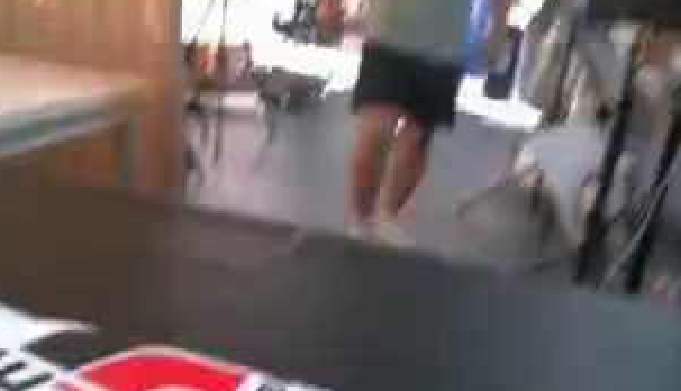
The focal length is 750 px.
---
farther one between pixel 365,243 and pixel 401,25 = pixel 401,25
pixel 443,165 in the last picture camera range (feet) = 15.0
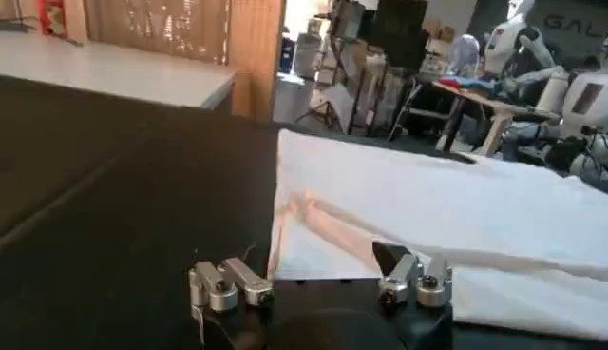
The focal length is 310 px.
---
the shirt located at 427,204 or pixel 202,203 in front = pixel 202,203
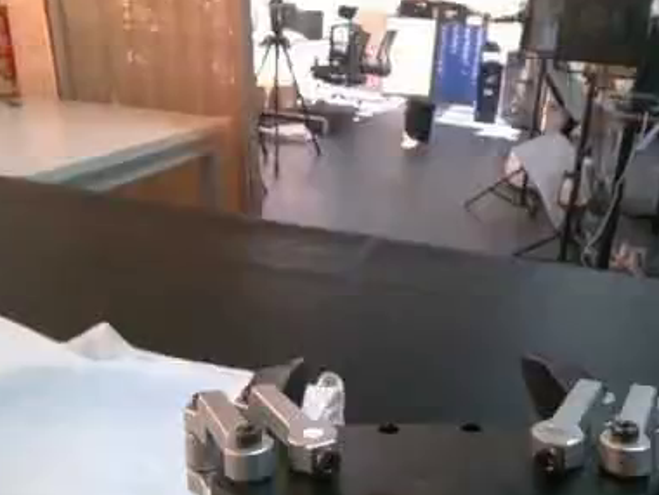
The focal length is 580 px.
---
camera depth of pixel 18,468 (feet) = 0.9
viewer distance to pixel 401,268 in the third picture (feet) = 1.8
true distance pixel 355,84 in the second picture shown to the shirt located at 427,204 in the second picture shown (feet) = 12.3
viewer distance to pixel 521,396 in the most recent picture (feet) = 1.2
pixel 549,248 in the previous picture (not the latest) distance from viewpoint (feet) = 1.2
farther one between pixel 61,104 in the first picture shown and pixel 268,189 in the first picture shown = pixel 268,189 in the first picture shown
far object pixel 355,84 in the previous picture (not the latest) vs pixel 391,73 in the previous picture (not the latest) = pixel 355,84 in the previous picture (not the latest)
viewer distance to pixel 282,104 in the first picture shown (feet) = 19.2
